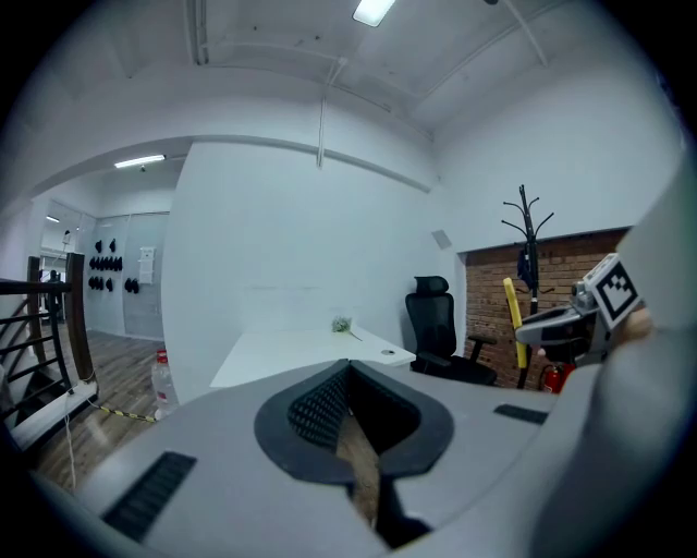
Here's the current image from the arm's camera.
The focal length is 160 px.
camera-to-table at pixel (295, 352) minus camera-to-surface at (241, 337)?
-12.0 cm.
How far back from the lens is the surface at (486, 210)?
124.1 cm.
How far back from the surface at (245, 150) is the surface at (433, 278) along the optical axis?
44.2 cm.
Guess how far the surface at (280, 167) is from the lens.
104.8 cm.
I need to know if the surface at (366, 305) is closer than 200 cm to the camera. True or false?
True.
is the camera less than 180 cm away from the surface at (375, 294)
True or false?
True.
